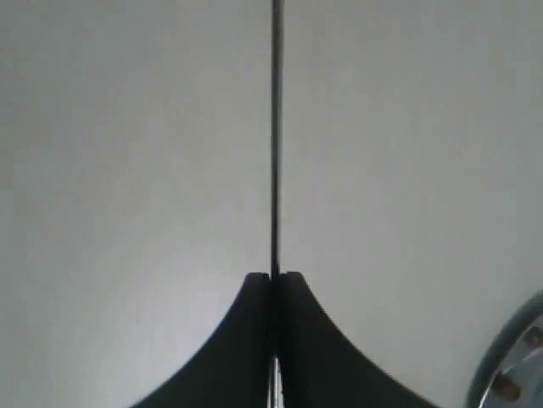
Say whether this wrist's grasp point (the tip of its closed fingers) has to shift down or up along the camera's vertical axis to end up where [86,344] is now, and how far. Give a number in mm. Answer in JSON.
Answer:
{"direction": "down", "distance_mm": 45}

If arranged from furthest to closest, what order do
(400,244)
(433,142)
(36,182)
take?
(400,244) > (433,142) > (36,182)

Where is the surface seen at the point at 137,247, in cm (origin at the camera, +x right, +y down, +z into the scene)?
(-6.5, 2.9, 20.8)

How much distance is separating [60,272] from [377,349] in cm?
26.9

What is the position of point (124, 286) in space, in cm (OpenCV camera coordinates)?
(-7.3, 4.9, 21.2)

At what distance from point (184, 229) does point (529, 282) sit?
425 mm

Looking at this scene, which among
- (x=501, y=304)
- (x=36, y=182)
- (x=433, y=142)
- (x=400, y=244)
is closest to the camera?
(x=36, y=182)

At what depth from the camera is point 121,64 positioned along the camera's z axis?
0.172 m

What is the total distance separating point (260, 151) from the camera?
0.732 feet

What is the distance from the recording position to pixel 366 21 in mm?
225

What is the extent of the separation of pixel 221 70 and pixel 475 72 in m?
0.188

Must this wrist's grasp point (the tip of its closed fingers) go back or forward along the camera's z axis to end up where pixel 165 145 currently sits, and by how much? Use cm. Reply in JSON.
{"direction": "forward", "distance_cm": 7.5}

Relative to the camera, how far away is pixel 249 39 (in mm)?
196

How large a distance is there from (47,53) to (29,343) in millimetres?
133

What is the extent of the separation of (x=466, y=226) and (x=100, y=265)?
293mm

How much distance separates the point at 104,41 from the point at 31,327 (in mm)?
133

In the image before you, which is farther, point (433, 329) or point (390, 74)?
point (433, 329)

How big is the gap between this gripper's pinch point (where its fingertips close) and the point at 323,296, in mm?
185

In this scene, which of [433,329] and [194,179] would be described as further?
[433,329]

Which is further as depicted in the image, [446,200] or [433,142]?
[446,200]

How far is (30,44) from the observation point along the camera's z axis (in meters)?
0.155

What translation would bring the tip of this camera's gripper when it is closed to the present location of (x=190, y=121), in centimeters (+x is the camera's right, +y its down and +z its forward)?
(-3.9, -6.5, 7.7)

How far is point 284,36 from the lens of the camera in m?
0.204

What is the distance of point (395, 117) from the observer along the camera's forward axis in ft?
0.870

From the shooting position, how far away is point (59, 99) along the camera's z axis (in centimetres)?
16.6

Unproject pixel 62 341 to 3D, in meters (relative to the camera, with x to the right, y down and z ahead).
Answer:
(-0.101, 0.074, 0.206)

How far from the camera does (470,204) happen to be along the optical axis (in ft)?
1.142
